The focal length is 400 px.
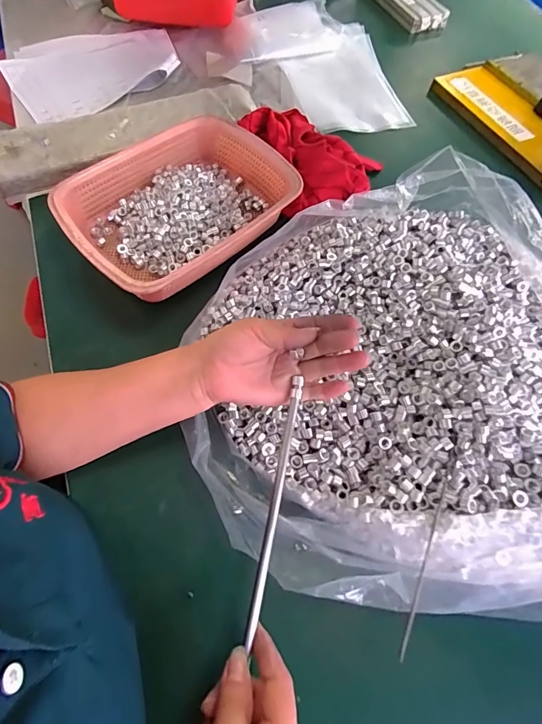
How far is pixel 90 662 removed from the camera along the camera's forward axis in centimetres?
25.9

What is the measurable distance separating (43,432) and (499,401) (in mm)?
432

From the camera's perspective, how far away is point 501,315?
462mm

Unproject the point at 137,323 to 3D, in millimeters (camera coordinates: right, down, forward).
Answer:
(-174, -53, 500)

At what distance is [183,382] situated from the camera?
0.371 metres

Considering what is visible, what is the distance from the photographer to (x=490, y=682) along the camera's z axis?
1.280 feet

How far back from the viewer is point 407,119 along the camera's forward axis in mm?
699

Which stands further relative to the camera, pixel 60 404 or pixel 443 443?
pixel 443 443

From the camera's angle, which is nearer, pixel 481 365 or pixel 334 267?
pixel 481 365

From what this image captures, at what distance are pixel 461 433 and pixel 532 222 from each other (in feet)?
0.732

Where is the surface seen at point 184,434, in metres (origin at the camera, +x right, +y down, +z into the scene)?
(-0.086, 0.065, 0.398)

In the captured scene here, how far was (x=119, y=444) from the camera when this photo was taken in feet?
1.283

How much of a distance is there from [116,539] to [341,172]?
53.2 cm

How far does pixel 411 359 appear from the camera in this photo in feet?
1.540

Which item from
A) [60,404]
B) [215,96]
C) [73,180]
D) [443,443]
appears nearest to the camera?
[60,404]

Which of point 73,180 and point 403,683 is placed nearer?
point 403,683

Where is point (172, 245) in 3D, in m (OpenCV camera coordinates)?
(-0.132, -0.155, 0.502)

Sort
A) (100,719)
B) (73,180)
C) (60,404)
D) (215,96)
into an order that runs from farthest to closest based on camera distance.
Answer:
(215,96)
(73,180)
(60,404)
(100,719)

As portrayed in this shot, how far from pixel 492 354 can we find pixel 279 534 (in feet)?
0.932

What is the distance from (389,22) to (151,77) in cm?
61.0

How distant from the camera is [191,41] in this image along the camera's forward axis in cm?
72.2

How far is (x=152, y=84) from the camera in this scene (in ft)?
2.174

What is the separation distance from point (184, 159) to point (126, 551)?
51.6cm
